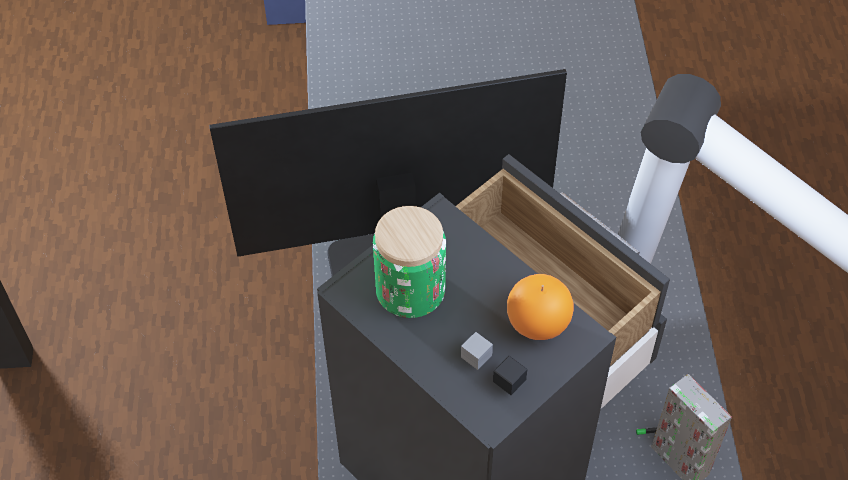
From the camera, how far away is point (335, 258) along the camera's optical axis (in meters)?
2.250

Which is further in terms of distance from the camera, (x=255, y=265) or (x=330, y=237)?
(x=255, y=265)

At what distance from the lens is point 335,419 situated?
75.67 inches

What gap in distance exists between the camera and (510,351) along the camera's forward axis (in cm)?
159.7

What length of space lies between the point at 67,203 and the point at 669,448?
187.7 centimetres

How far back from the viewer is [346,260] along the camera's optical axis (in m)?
2.248

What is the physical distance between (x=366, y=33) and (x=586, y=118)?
1.518 ft

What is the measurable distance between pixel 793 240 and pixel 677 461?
1.392m

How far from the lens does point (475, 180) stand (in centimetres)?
206.4

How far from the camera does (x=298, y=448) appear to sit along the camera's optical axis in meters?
2.939

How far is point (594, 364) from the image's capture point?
161.1cm

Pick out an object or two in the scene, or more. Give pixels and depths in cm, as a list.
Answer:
- monitor [378, 159]: 197.4 cm
- block [510, 375]: 154.6 cm

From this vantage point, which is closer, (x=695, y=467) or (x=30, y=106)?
(x=695, y=467)

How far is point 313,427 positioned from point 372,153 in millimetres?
1160

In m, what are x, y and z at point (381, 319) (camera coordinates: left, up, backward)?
(0.052, -0.097, -1.624)

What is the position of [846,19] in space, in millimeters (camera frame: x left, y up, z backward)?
(-1169, 610, -3675)

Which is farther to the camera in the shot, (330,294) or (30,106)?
(30,106)

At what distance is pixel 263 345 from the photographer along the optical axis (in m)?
3.090
